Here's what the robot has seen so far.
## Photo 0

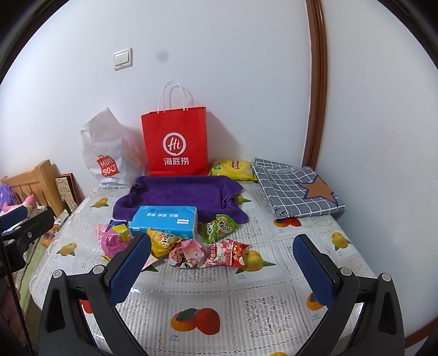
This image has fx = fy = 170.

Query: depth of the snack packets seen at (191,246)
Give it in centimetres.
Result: About 30.7 centimetres.
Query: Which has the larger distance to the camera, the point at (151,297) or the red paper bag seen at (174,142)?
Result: The red paper bag seen at (174,142).
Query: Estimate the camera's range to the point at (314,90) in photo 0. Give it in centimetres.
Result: About 54.3 centimetres.
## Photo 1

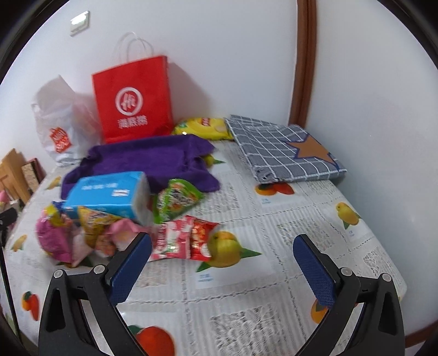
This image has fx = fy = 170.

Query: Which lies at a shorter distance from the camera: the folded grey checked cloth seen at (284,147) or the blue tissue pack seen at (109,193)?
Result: The blue tissue pack.
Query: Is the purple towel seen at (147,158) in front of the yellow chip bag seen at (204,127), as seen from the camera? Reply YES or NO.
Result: YES.
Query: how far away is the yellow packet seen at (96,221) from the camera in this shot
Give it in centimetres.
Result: About 16.6 centimetres.
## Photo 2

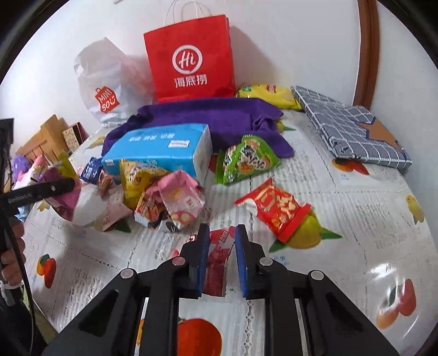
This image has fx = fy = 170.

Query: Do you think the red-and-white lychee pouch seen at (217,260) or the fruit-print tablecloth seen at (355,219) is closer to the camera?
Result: The red-and-white lychee pouch.
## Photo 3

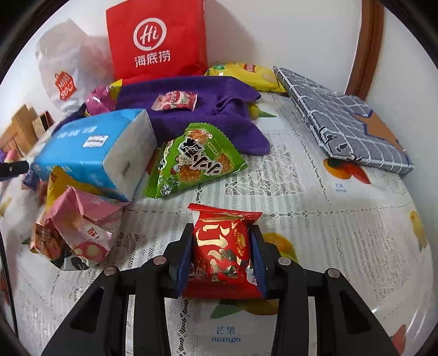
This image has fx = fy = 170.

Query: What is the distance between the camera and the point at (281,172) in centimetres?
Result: About 16.6 centimetres.
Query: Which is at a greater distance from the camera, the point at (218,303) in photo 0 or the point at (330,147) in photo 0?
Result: The point at (330,147) in photo 0.
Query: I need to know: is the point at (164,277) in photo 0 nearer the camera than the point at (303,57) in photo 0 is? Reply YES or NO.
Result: YES.
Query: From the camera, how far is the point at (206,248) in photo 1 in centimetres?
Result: About 20.4 centimetres.
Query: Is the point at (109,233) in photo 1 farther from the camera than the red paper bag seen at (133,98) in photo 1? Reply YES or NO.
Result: NO.
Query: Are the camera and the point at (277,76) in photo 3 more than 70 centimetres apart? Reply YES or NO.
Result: NO.
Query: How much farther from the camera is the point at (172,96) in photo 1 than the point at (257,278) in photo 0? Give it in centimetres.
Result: 20.5 centimetres.
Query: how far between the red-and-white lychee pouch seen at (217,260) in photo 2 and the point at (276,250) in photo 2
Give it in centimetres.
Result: About 7.0 centimetres.
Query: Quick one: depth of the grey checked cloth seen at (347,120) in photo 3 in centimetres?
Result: About 23.4 centimetres.
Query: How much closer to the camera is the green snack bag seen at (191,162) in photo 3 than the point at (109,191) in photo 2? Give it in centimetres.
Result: 9.3 centimetres.
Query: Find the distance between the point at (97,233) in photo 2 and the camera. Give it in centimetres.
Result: About 17.2 centimetres.
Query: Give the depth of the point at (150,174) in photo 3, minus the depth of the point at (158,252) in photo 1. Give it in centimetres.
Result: -4.5 centimetres.
